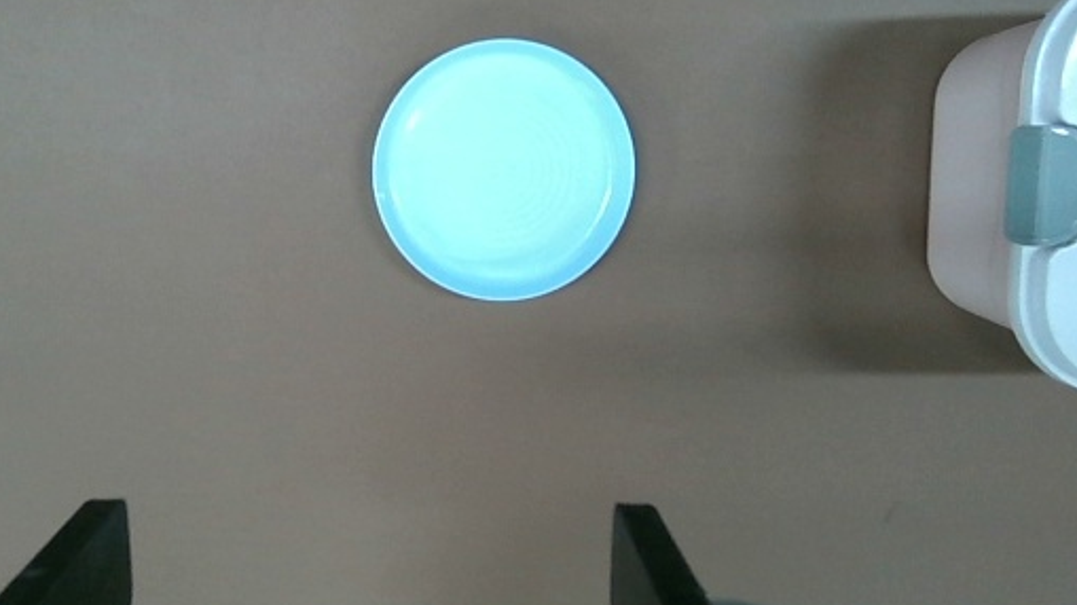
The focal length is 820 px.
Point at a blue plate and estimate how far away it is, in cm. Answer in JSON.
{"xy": [506, 155], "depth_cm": 59.2}
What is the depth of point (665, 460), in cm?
62.2
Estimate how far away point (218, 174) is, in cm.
61.0
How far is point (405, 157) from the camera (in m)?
0.59
